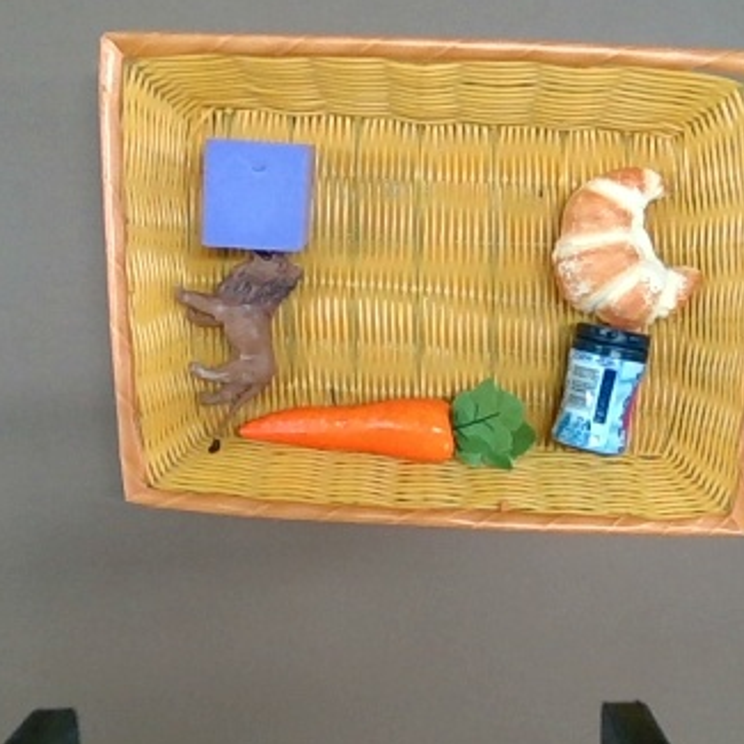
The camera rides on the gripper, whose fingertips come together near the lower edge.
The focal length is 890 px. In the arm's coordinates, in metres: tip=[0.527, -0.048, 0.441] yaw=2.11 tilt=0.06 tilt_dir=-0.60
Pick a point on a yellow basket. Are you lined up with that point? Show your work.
Yellow basket: pixel (422, 53)
Where the gripper would land: (419, 391)
Error right in the picture ≈ 0.005 m
Error up in the picture ≈ 0.203 m
Picture right, in the arm's axes = (cos(yaw), sin(yaw)) = (cos(2.11), sin(2.11)) = (-0.513, 0.858)
Picture up, in the arm's axes = (-sin(yaw), cos(yaw)) = (-0.858, -0.513)
Move = error right * picture right + error up * picture up = 0.005 * (-0.513, 0.858) + 0.203 * (-0.858, -0.513) = (-0.177, -0.100) m
Goal = tip + move = (0.527, -0.048) + (-0.177, -0.100) = (0.350, -0.148) m
Length of the move = sqrt((-0.177)^2 + (-0.100)^2) = 0.203 m
Lined up (within 0.02 m)? 0.203 >= 0.02, so no
